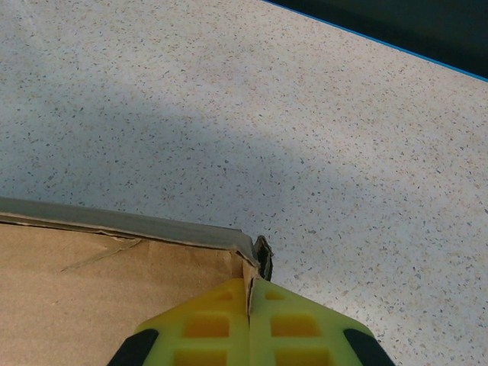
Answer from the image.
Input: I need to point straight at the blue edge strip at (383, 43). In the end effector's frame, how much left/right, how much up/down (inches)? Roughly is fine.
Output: To line the gripper up with the blue edge strip at (383, 43) in its own frame, it should move 7 in to the right and 3 in up.
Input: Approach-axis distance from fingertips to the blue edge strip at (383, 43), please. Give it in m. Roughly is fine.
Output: For the fingertips to be even with the blue edge strip at (383, 43), the arm must advance 0.37 m.
